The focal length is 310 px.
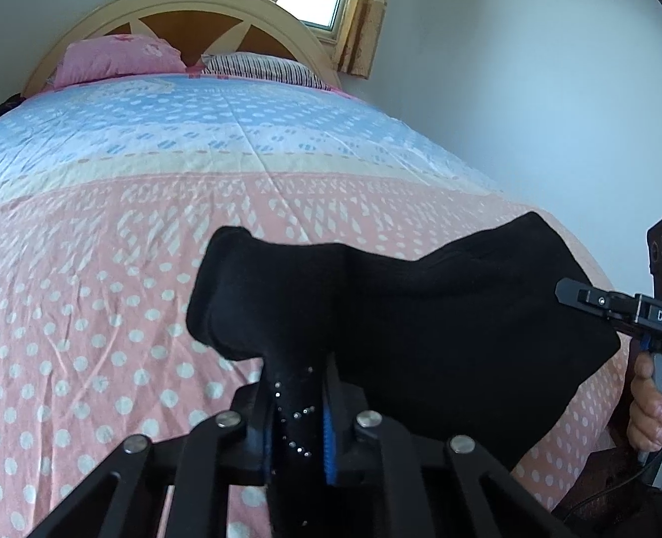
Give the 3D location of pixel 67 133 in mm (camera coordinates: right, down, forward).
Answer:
(-457, -254, 347)

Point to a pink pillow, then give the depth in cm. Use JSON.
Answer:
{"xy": [118, 61], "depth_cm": 78.3}

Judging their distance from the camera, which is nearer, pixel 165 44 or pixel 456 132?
pixel 165 44

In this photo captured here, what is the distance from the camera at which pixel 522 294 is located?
0.187 m

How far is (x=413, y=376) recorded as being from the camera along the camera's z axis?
0.466ft

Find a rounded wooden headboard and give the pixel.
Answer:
[188, 8]

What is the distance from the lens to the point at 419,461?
0.218 feet

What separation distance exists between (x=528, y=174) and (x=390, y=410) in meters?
1.712

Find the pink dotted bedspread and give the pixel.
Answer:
(34, 317)

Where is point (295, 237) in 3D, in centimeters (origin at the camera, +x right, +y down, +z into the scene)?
(-3.1, -2.8, 26.5)

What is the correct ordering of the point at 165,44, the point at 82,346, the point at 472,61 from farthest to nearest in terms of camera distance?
the point at 472,61 → the point at 165,44 → the point at 82,346

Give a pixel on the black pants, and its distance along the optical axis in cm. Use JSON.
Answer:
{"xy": [408, 322], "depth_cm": 15.7}

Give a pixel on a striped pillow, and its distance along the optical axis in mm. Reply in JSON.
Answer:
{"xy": [258, 68], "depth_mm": 1194}

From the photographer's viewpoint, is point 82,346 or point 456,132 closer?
point 82,346

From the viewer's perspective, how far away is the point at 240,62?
1169 mm

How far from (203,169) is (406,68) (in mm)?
2187

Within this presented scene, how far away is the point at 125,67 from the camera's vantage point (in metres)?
0.812

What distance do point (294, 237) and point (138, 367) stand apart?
0.169 metres

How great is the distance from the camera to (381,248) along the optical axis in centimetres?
28.6

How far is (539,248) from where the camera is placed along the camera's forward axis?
0.199 metres

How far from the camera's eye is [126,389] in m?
0.123

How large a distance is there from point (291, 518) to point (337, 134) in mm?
644
